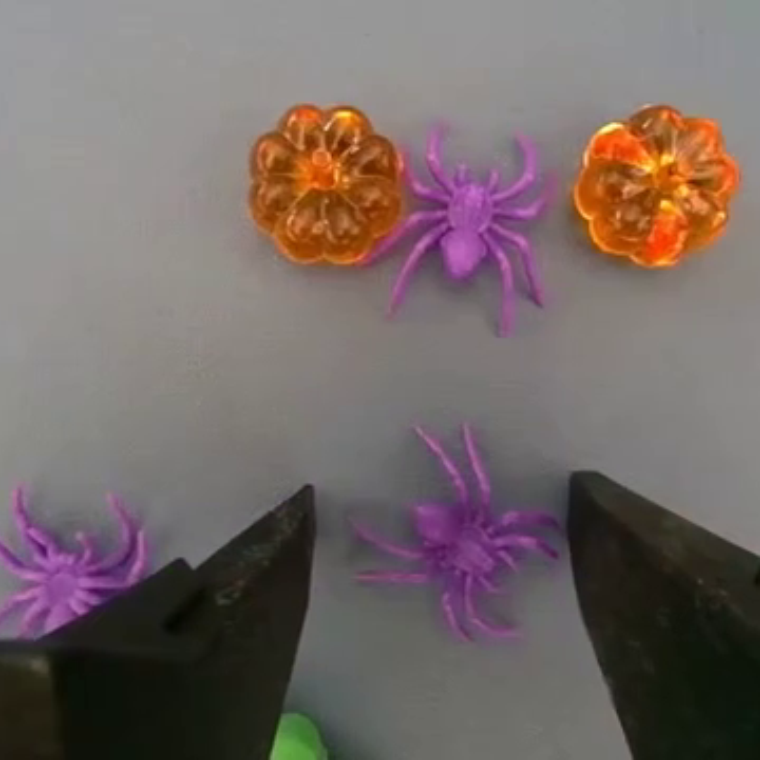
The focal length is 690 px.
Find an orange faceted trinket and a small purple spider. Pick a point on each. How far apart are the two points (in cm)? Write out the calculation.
Orange faceted trinket: pixel (657, 182), depth ~ 9.9 cm
Small purple spider: pixel (74, 581), depth ~ 10.1 cm
Gap in the image plane ~ 10.4 cm
Depth gap = 10.1 - 9.9 = 0.2 cm
Distance = sqrt(gap in the image plane**2 + depth gap**2) = sqrt(10.4**2 + 0.2**2) = 10.4 cm
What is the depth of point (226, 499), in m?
0.11
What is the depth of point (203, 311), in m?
0.10
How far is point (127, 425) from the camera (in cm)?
10.5
